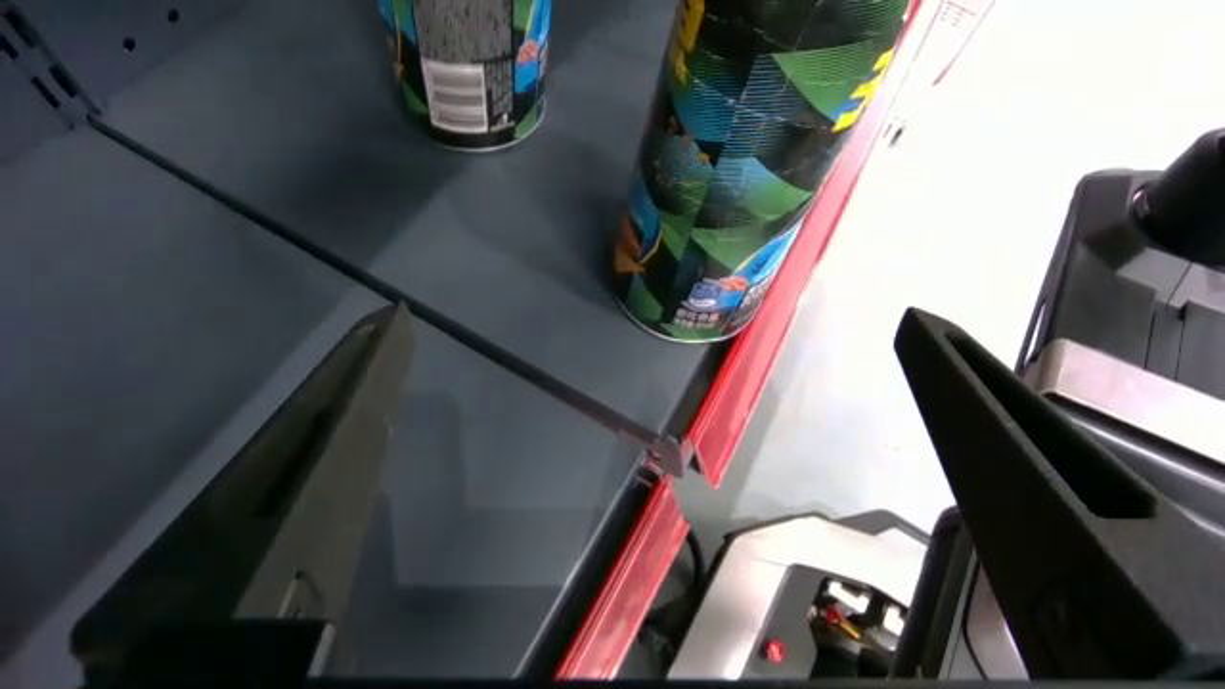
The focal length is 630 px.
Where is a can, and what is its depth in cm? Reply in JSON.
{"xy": [776, 64], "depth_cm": 14.6}
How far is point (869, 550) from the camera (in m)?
1.00
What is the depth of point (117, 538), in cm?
20.3
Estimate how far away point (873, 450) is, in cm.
117.9
